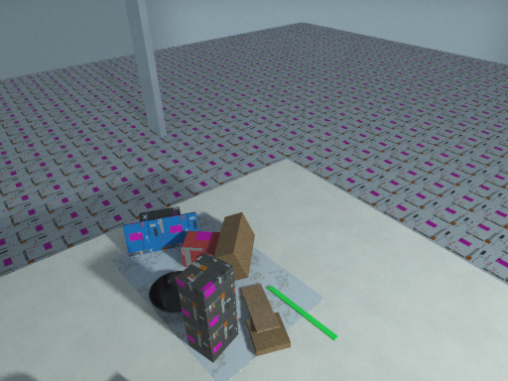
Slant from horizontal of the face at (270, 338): 0 degrees
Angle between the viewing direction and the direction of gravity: 56 degrees
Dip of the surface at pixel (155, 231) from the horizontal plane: 68 degrees
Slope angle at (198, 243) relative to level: 0 degrees
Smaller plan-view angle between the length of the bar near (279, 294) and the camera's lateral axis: 47 degrees
